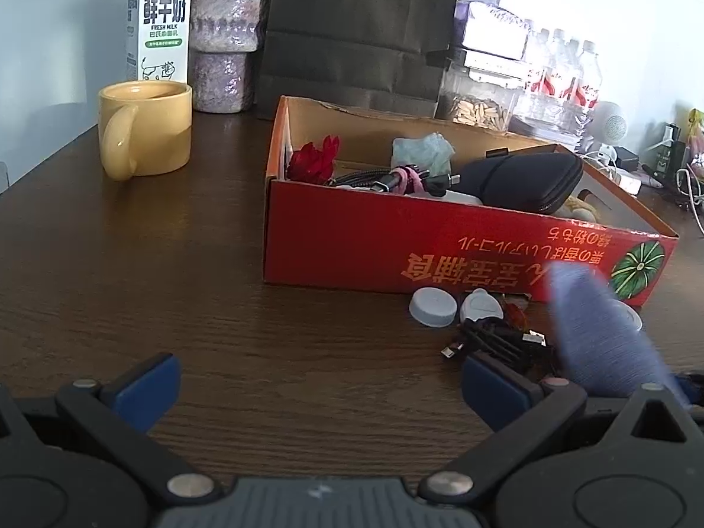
Prompt: Looking at this photo, is the white bottle cap near x=434, y=308 or the yellow mug farther from where the picture was taken?
Response: The yellow mug is the more distant one.

Prompt: Any idea how wide the white bottle cap near x=434, y=308 is in centimeters?
Response: Close to 2.9 centimeters.

Prompt: I want to know how far the orange-and-red cardboard box is from the camera. In centimeters, please.
Response: The depth is 25.9 centimeters.

